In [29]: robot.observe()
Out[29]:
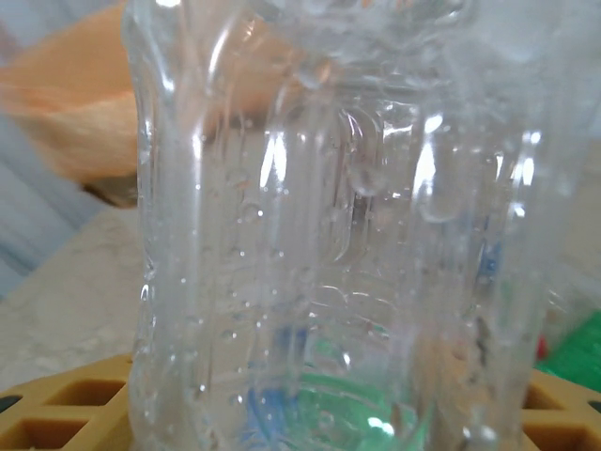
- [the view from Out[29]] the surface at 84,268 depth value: 58.5 cm
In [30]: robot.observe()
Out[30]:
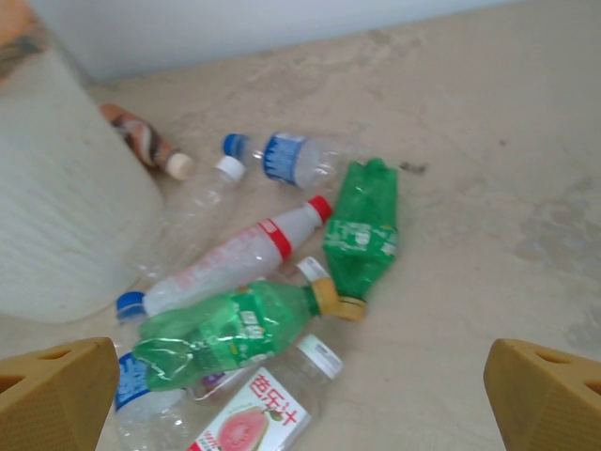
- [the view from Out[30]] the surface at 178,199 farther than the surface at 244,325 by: 12.3 cm
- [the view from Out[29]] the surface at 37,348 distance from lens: 50.0 cm
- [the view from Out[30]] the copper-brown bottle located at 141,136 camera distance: 47.6 cm
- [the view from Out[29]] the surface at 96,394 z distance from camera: 6.5 cm
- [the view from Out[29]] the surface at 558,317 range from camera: 34.9 cm
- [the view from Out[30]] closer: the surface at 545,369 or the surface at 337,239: The surface at 545,369
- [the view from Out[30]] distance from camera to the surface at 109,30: 58.8 cm
